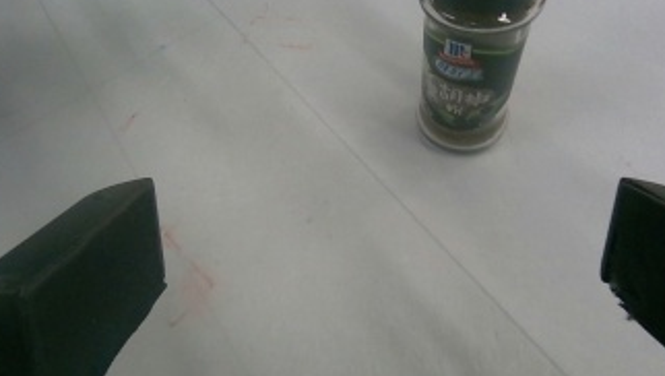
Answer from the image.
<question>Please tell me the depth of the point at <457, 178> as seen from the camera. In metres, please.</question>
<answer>0.201</answer>
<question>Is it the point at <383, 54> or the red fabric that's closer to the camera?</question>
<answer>can't see any red fabric</answer>
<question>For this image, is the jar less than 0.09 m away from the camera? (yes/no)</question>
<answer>no</answer>
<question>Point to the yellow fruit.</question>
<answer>not in frame</answer>
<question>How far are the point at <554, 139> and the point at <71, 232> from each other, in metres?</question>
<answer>0.198</answer>
